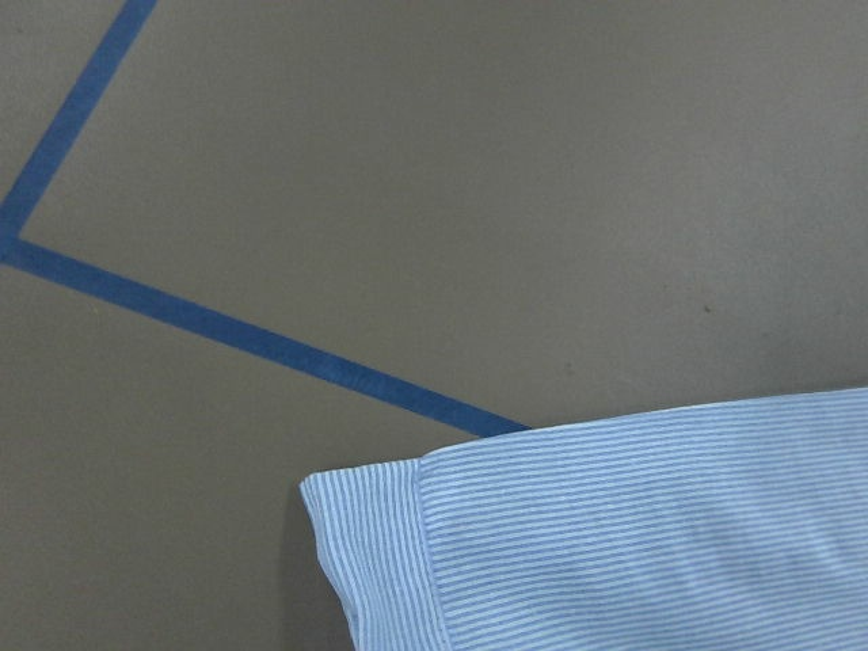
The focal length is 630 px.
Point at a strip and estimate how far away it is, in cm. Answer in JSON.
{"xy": [31, 258], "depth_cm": 21.0}
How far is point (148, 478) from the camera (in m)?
0.201
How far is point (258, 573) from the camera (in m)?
0.202
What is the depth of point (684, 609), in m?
0.224
